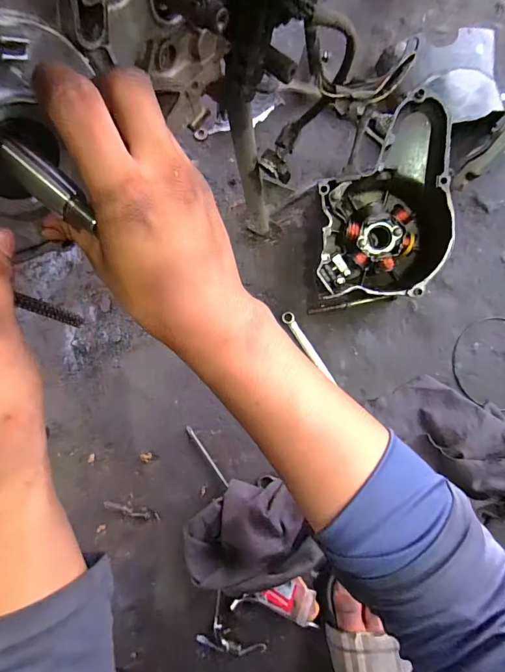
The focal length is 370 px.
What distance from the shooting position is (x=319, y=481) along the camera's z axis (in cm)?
20.3

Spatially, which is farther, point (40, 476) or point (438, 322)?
point (438, 322)

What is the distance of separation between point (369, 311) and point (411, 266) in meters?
0.074

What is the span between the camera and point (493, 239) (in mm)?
469

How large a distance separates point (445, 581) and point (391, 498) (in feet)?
0.156

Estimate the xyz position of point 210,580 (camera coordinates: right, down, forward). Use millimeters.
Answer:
(-45, 263, 395)

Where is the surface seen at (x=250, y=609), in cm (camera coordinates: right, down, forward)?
(-0.3, 32.6, 43.5)

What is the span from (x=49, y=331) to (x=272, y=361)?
0.391m

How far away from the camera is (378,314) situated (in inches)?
18.28

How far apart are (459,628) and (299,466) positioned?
0.112 metres

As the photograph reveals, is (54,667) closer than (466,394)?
Yes

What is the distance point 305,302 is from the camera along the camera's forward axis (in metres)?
0.469

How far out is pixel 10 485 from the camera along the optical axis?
180 mm

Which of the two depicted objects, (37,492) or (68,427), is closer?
(37,492)

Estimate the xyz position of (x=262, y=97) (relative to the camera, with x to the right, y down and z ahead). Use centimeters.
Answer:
(1.3, -31.9, 48.9)

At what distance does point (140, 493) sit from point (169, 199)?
40.6cm

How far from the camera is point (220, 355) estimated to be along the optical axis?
197 millimetres

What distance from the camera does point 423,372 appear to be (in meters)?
0.452

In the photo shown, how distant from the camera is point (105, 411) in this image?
0.471 m

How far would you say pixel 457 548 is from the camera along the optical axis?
19.4 centimetres

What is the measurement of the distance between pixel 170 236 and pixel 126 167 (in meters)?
0.033
